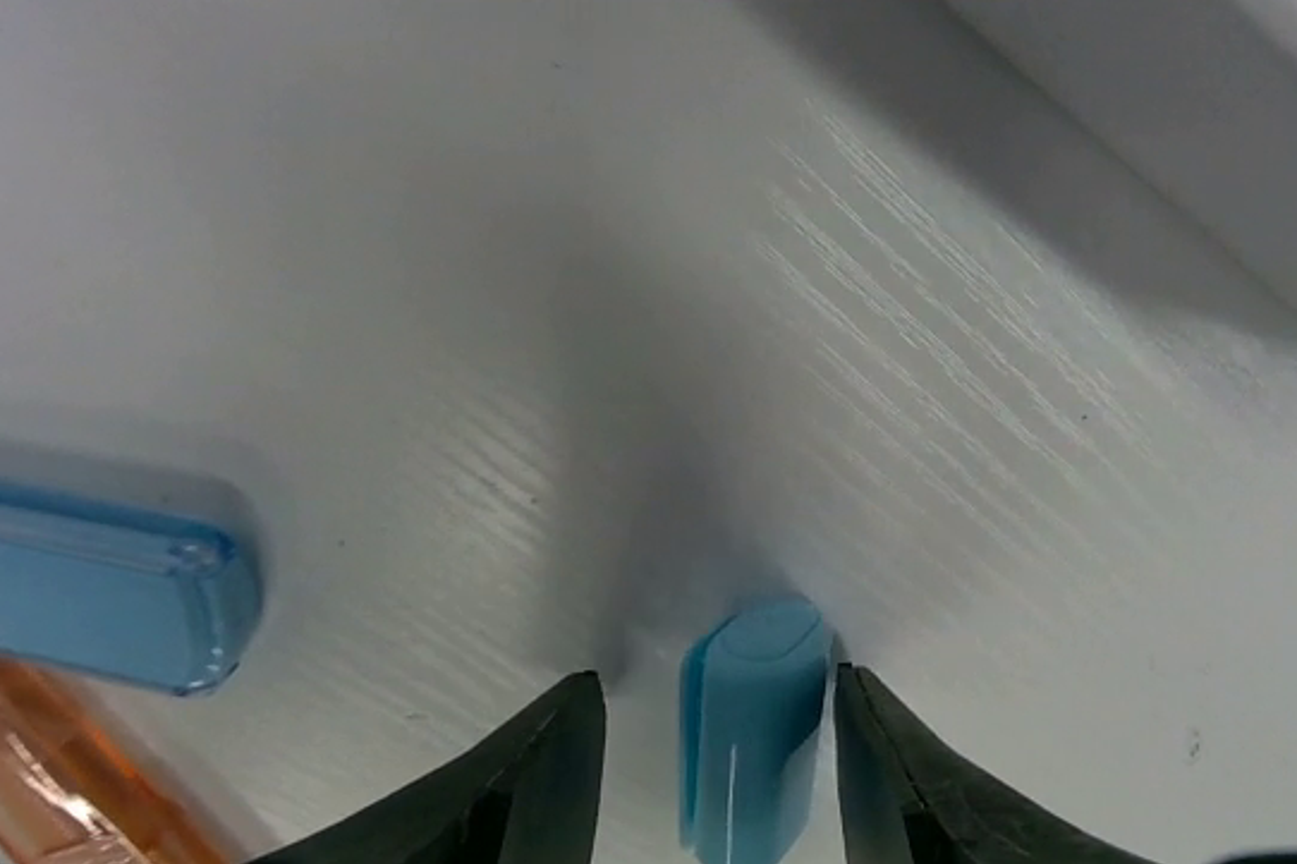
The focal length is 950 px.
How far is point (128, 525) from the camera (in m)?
0.134
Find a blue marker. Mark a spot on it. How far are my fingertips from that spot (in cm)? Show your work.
Where the fingertips would meet: at (717, 686), depth ~ 14.9 cm
Blue marker: at (754, 678), depth ~ 13.7 cm
Forward = object depth - fingertip depth = 13.7 - 14.9 = -1.2 cm
Right of the fingertips ~ 0.6 cm
Down from the fingertips ~ -0.3 cm
Distance = sqrt(forward**2 + right**2 + down**2) = sqrt((-1.2)**2 + 0.6**2 + (-0.3)**2) = 1.4 cm
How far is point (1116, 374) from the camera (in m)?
0.131
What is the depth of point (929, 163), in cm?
11.8
